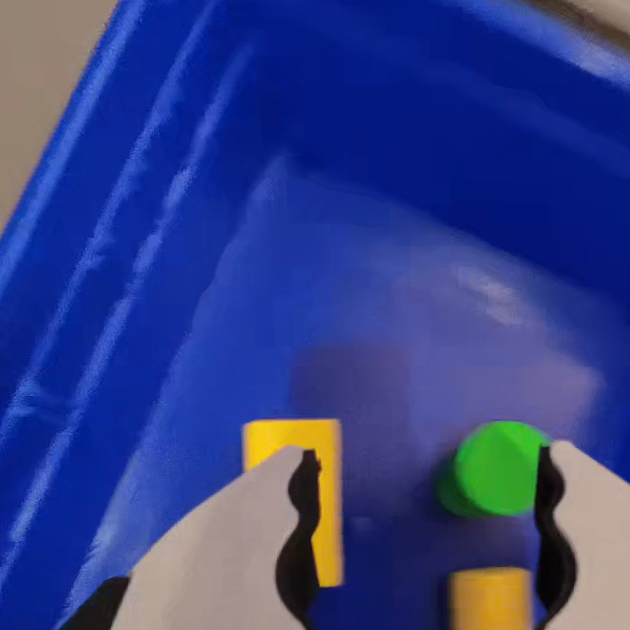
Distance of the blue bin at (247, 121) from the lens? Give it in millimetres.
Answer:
Maybe 271 mm.
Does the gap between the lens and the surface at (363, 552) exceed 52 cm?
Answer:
No
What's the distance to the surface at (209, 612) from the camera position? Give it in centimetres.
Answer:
Looks like 8.2 cm.
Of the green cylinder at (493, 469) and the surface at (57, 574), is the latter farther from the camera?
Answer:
Yes
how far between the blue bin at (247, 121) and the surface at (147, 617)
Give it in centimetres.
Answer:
Around 21.4 cm, point to point.
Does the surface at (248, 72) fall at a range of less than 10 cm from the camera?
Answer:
No
